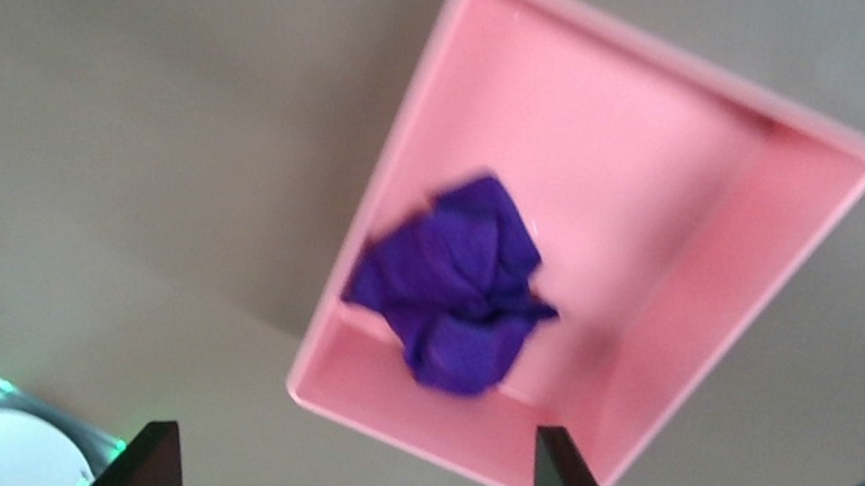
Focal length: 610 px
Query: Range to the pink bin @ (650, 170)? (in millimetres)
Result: The depth is 439mm.
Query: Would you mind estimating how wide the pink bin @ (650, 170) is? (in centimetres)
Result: 25.3cm, roughly.
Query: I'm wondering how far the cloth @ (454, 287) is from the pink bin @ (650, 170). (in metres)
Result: approx 0.170m
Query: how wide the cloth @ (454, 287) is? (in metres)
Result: Just about 0.137m.
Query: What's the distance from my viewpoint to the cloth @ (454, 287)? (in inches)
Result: That's 18.7in.
